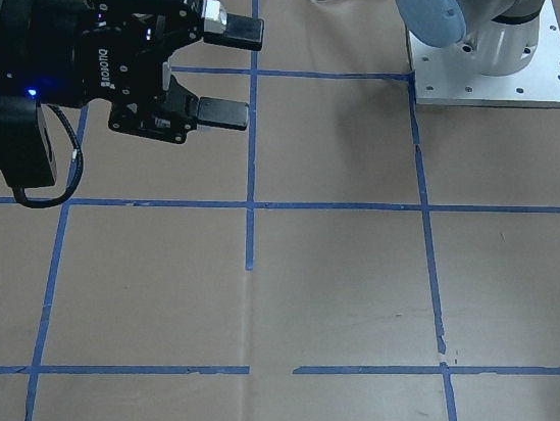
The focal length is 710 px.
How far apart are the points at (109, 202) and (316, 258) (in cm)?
29.0
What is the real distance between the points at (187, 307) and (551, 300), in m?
0.467
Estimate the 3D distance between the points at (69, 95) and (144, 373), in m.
0.439
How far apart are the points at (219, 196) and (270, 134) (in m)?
0.128
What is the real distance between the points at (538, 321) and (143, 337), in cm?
49.6
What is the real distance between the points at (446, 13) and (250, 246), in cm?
38.5
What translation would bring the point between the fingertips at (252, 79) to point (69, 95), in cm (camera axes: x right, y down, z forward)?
-12.0, 1.9, -3.2
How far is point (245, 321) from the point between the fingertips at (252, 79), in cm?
42.7
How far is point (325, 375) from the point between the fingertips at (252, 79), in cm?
43.7
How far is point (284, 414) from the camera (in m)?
0.829
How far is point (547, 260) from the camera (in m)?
0.950
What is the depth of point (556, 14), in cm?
117.8
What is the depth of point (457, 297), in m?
0.912
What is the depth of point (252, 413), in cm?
82.7
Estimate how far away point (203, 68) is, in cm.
109.0
